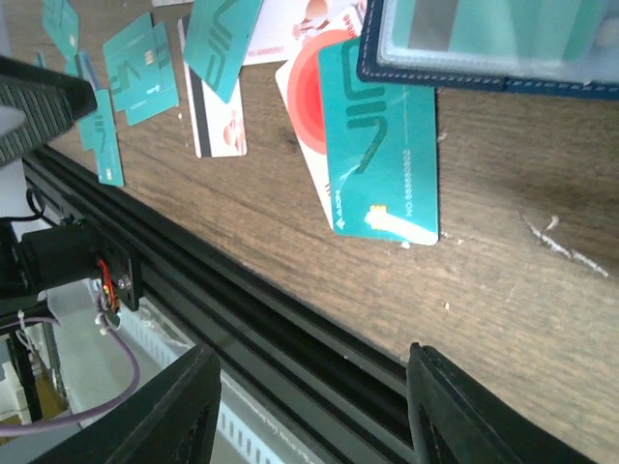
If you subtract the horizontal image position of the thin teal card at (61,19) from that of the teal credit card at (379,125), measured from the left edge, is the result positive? Yes.
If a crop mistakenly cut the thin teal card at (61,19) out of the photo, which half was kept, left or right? Right.
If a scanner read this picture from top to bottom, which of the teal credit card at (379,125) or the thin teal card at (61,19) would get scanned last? The teal credit card.
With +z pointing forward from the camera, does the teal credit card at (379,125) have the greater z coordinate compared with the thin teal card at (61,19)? No.
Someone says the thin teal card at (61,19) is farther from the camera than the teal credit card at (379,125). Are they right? Yes.
